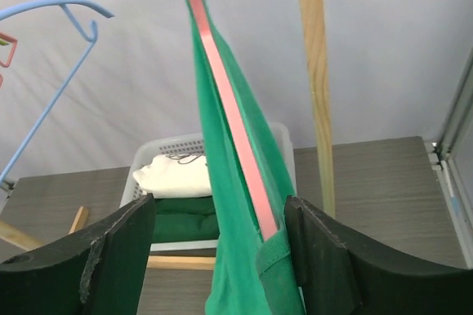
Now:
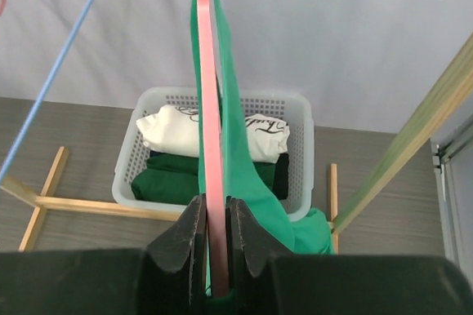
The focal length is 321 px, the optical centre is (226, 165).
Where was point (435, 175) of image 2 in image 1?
[434, 172]
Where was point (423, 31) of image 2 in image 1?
[361, 38]
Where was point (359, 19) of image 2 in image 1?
[299, 42]
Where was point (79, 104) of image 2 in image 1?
[94, 170]
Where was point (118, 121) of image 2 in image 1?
[124, 178]
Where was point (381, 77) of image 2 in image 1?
[344, 88]
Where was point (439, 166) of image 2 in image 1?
[438, 163]
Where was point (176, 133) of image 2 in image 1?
[168, 178]
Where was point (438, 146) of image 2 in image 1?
[434, 143]
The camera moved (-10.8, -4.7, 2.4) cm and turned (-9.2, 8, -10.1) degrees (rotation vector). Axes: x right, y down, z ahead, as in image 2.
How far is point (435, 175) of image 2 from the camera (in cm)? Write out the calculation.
In image 1: (434, 172)
Lens distortion: small
Corrected for the turn = (434, 172) rotated by (9.2, -8, 10.1) degrees = (376, 152)
Disparity in x = 376 - 435 = -59 px
Pixels from centre = 376 - 226 = 150 px
Depth = (focal length * move right - pixels from centre * move ahead) / disparity = (321 * (-10.8) - 150 * 2.4) / (-59) = (-3466.8 - 360) / (-59) = -3826.8 / (-59) = 64.9 cm
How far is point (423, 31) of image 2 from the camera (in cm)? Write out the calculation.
In image 1: (361, 38)
Lens distortion: small
Corrected for the turn = (361, 38) rotated by (9.2, -8, 10.1) degrees = (343, 6)
Disparity in x = 343 - 423 = -80 px
Pixels from centre = 343 - 226 = 117 px
Depth = (focal length * move right - pixels from centre * move ahead) / disparity = (321 * (-10.8) - 117 * 2.4) / (-80) = (-3466.8 - 280.8) / (-80) = -3747.6 / (-80) = 46.8 cm
